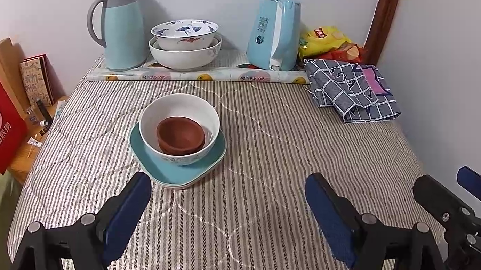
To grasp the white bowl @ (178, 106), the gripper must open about twelve centimetres.
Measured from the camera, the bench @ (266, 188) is thirty-three centimetres away.
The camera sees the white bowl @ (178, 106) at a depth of thirty-five centimetres.
